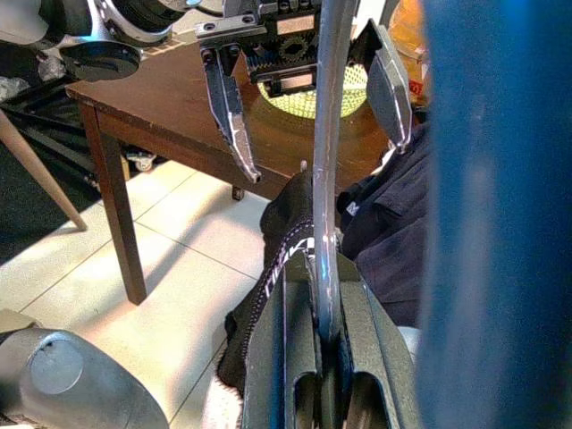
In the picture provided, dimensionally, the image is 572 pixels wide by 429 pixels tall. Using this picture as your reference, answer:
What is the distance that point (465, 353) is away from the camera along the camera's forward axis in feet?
0.280

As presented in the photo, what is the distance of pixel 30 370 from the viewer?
30.2cm

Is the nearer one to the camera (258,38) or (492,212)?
(492,212)

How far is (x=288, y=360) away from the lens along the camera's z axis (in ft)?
0.217

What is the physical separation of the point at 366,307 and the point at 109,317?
113.1 centimetres

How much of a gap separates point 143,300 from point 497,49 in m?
1.175

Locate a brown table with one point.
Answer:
(151,98)

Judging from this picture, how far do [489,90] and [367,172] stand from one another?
0.548 meters

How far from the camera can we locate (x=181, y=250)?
127.9cm

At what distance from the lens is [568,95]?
65 millimetres

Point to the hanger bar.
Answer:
(326, 135)

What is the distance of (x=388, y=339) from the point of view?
0.235 feet

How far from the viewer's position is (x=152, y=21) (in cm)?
28.8

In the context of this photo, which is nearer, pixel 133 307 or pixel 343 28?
pixel 343 28

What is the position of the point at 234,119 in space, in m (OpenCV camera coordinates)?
(-0.026, -0.047, 0.191)

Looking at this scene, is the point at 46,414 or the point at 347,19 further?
the point at 46,414

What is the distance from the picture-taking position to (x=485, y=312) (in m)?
0.083

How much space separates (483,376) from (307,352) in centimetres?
4.3

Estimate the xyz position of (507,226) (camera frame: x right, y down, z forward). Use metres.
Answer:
(0.048, 0.004, 0.078)
